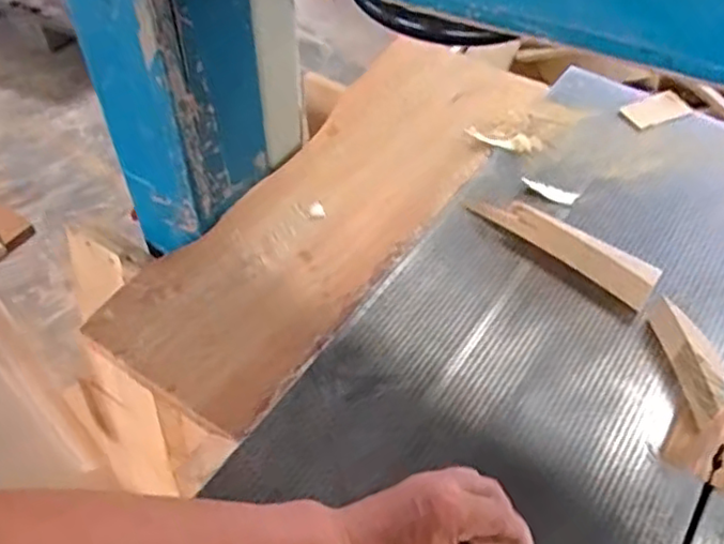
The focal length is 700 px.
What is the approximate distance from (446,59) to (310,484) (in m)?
0.607

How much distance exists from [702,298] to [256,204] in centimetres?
45.8

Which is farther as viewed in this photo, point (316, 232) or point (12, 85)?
point (12, 85)

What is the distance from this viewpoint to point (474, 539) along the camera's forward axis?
0.475 m

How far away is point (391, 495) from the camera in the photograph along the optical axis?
0.483 metres

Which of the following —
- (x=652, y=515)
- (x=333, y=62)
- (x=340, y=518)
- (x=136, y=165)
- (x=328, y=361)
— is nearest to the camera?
(x=340, y=518)

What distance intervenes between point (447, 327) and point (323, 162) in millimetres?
249

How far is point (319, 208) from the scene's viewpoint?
72.9 centimetres

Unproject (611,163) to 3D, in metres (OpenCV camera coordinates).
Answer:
(0.285, -0.124, 0.804)

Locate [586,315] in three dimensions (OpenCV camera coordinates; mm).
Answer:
(213, 41, 667)

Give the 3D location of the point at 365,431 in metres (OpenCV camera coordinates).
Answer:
(0.003, 0.132, 0.579)

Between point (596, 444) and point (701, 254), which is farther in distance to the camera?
point (701, 254)

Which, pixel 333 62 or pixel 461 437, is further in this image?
pixel 333 62

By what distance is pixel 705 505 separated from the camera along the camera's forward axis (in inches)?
21.72

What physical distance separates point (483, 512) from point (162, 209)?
1.414ft

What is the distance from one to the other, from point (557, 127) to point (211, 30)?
0.446 metres

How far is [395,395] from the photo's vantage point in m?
0.600

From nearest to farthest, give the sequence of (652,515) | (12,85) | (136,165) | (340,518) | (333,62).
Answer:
(340,518), (652,515), (136,165), (12,85), (333,62)

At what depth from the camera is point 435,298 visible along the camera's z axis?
67.2 cm

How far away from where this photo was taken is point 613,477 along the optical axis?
56.8 centimetres

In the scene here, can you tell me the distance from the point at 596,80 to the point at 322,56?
1.454m

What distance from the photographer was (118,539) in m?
0.375

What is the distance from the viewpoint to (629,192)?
0.781 m
